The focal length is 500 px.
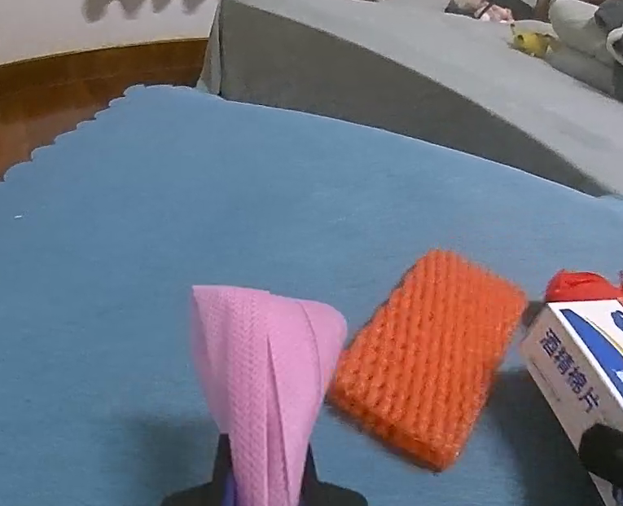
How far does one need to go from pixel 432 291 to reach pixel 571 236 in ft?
0.620

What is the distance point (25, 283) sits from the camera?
9.25 inches

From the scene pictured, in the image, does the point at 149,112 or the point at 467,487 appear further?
the point at 149,112

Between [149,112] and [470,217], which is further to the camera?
[149,112]

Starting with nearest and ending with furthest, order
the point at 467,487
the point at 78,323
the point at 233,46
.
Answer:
the point at 467,487, the point at 78,323, the point at 233,46

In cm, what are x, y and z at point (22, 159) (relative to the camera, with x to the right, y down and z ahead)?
(-93.3, -34.1, 143.3)

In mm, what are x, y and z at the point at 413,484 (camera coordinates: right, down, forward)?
(41, 87, 175)

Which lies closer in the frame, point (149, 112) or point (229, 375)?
point (229, 375)

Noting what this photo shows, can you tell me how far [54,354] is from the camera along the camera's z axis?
20.0cm

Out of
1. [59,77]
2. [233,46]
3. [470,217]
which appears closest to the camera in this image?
[470,217]

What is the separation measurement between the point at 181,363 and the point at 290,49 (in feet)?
4.785

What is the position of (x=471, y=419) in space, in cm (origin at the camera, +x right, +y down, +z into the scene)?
(6.8, 6.7, 19.4)

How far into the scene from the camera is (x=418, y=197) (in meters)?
0.367

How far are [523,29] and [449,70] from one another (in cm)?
123.9

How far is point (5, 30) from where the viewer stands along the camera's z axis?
1.767m

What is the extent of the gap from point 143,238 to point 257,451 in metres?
0.212

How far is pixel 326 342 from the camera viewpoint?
12.1cm

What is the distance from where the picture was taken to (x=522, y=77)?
1224mm

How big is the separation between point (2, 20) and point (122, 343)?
2.254 metres

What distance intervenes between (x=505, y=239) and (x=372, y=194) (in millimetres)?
101

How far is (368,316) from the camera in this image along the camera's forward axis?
251 millimetres

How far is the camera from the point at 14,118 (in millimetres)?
1723

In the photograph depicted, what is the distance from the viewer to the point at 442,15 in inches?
86.86
